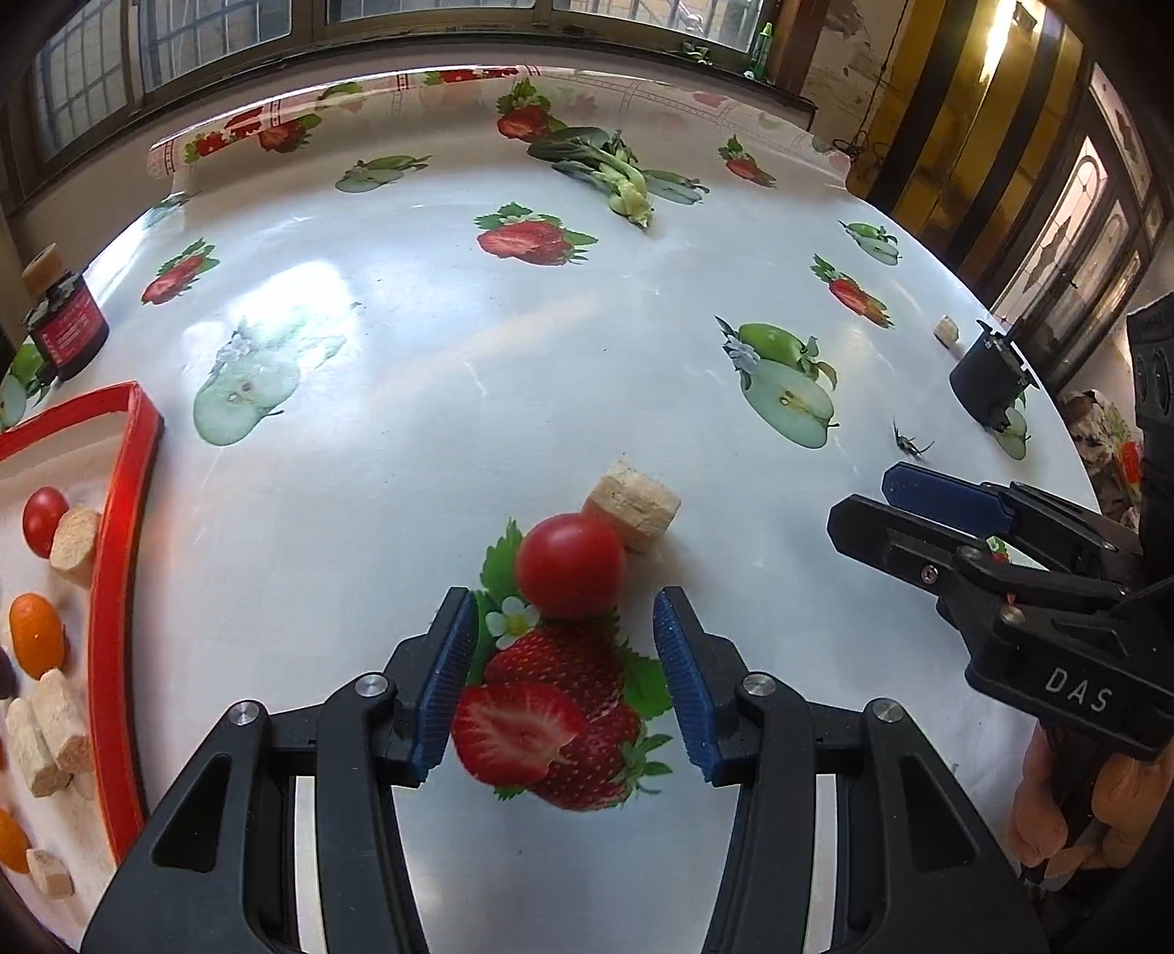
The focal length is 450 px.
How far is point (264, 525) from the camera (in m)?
0.14
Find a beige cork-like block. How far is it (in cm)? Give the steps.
Position in the image: (634, 507)
Opposite edges: (598, 481), (665, 531)
Apparent span = √((665 − 598)² + (531 − 481)²) = 84 px
Real span ≈ 2.6 cm
Distance = focal length × real span ÷ apparent span = 450 × 2.6 ÷ 84 = 13.9 cm
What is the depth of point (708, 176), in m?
0.39
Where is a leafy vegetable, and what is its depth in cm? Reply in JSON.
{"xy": [623, 177], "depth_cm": 28.9}
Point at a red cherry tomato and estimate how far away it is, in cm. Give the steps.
Position in the image: (571, 563)
Opposite edges: (514, 566), (625, 566)
Apparent span = 625 − 514 = 111 px
Real span ≈ 3.2 cm
Distance = focal length × real span ÷ apparent span = 450 × 3.2 ÷ 111 = 13.0 cm
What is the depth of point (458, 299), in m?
0.21
